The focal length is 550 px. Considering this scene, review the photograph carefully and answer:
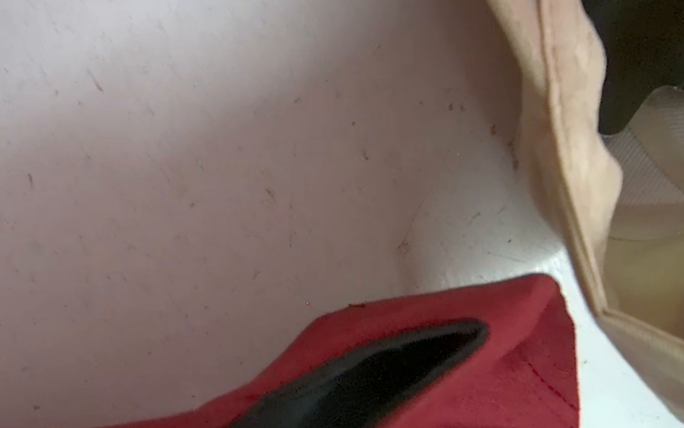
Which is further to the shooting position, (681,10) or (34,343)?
(681,10)

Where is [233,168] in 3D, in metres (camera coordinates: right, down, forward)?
(-0.037, -0.013, 0.181)

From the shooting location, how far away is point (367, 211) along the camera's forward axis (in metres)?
0.20

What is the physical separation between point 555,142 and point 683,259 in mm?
105

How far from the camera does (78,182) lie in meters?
0.16

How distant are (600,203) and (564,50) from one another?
1.33 inches

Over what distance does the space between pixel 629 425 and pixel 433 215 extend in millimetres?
139

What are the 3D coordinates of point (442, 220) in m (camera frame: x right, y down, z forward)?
(0.036, 0.003, 0.212)

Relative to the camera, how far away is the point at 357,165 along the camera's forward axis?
0.20 m

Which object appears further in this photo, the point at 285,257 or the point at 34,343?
the point at 285,257

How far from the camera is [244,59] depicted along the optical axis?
0.18 meters

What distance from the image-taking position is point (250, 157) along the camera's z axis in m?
0.18

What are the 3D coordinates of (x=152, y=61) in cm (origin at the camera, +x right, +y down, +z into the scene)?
(-6.0, -4.4, 17.1)

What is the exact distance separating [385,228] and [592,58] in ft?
0.28

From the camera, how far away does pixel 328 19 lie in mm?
191

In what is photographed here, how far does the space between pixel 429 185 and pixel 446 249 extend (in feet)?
0.08

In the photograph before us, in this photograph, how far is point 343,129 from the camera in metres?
0.20

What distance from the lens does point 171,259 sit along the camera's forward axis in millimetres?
174

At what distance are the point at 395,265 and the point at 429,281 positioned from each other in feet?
0.05

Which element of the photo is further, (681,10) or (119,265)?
(681,10)

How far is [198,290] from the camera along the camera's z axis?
17.8cm
